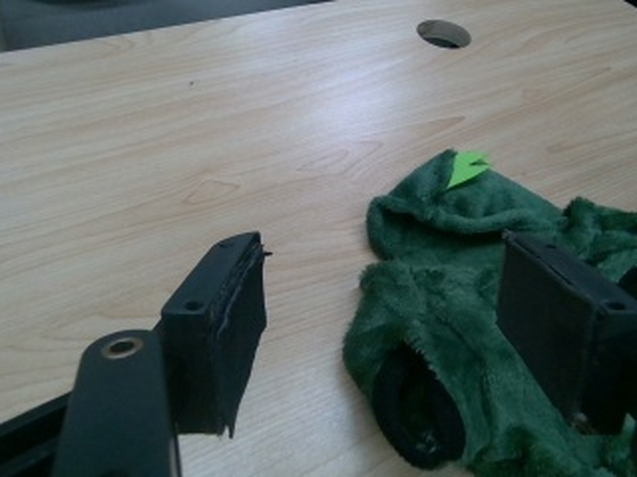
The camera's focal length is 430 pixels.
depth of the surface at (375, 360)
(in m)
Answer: It's 0.173 meters away.
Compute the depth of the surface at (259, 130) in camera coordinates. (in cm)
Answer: Estimated at 28.3 centimeters.
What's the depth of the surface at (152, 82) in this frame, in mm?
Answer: That's 305 millimeters.
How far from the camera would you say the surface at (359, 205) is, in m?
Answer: Depth: 0.249 meters.
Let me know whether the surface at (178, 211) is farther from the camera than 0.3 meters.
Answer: no
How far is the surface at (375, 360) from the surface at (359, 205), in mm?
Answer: Just about 102 millimeters.
